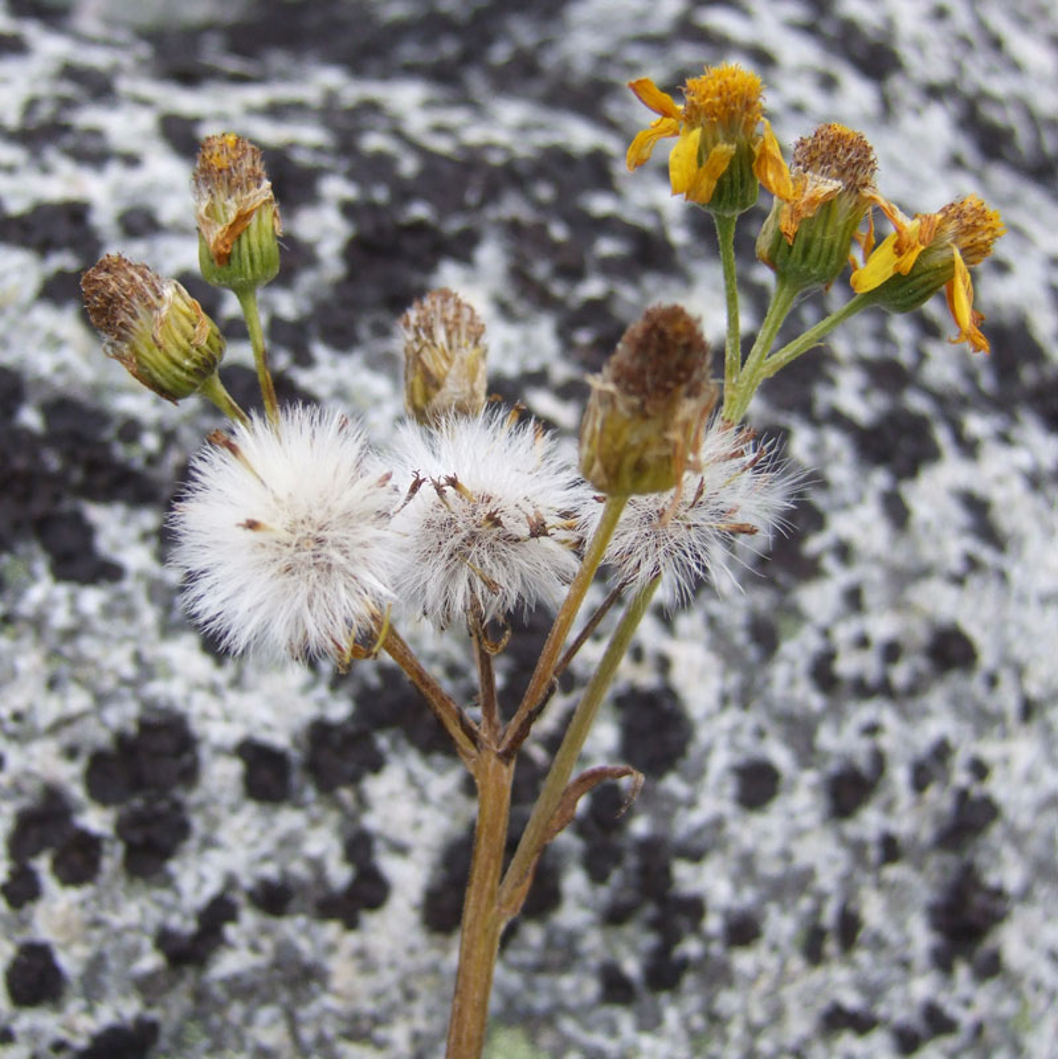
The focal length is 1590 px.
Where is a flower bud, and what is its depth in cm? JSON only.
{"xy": [648, 405], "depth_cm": 10.4}
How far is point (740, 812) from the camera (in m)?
0.162
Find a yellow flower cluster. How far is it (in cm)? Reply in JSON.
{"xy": [815, 199], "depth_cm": 11.5}
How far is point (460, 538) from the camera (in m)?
0.123
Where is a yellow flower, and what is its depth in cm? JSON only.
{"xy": [816, 203], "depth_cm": 11.5}
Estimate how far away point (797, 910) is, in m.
0.162
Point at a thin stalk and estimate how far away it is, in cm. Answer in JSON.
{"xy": [574, 744], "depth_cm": 12.2}
